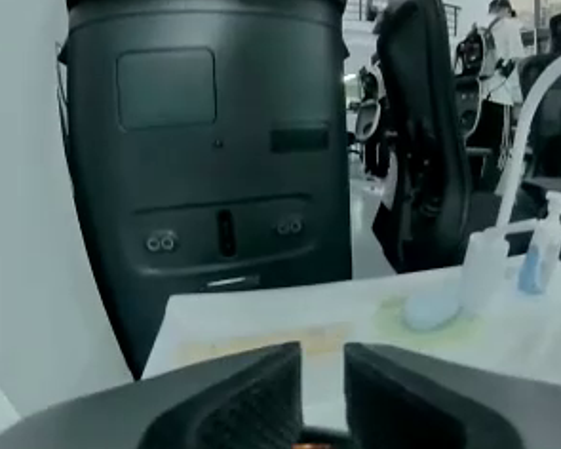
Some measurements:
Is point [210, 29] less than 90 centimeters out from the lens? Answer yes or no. yes
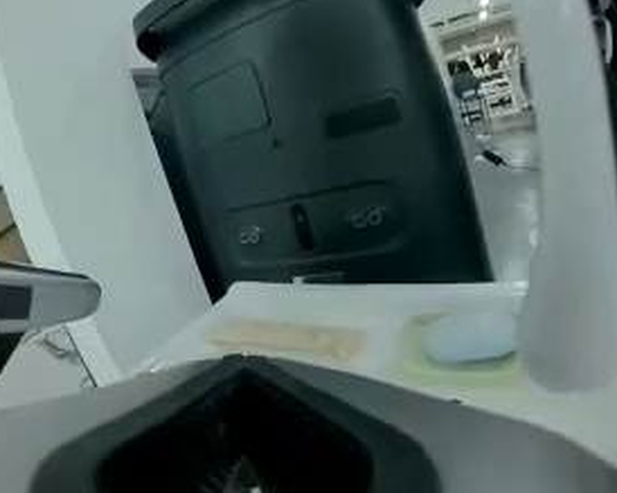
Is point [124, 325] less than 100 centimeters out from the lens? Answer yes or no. yes
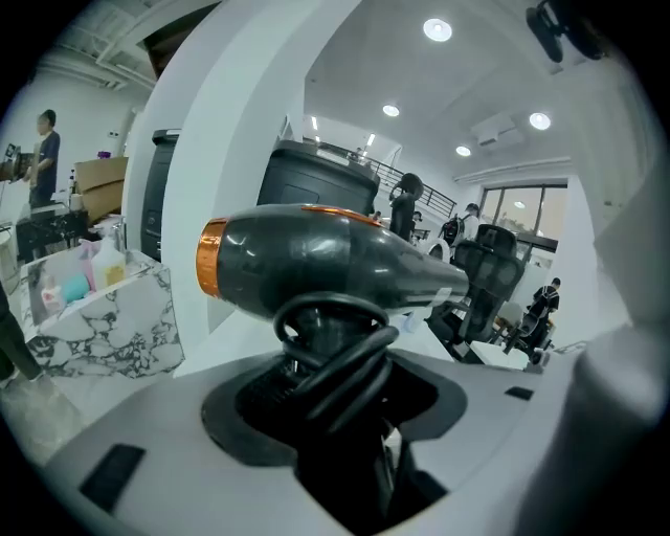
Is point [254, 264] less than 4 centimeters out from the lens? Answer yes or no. no
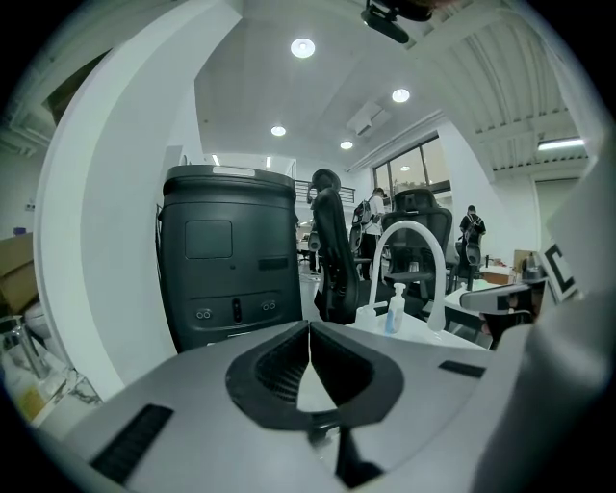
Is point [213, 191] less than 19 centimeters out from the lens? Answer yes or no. no
